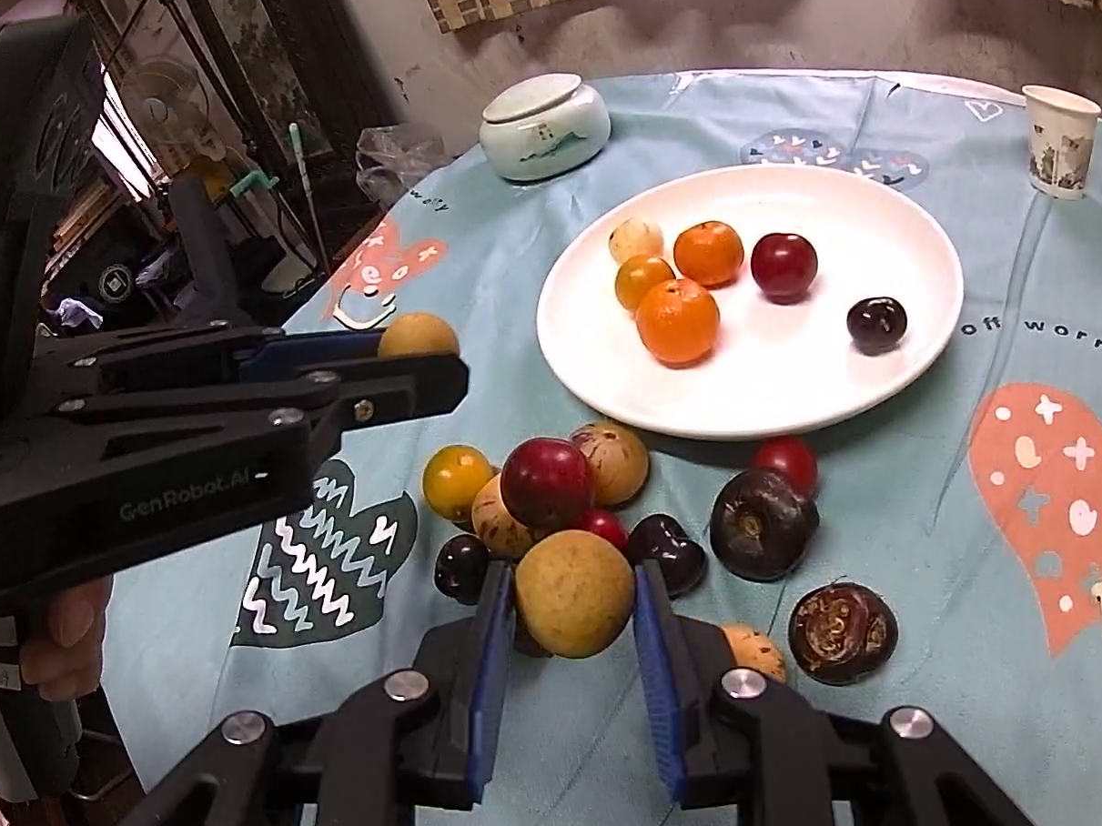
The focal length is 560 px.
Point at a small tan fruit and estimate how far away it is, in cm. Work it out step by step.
Pixel: (576, 584)
Endpoints: (574, 530), (574, 658)
Size in the image = 658 - 530 = 128 px
True size ~ 2.7 cm
Distance = focal length * true size / size in the image = 560 * 2.7 / 128 = 11.8 cm
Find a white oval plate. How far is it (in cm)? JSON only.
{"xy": [783, 371], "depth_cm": 27.8}
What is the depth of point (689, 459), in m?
0.269
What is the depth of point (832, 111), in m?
0.442
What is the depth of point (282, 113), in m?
1.359
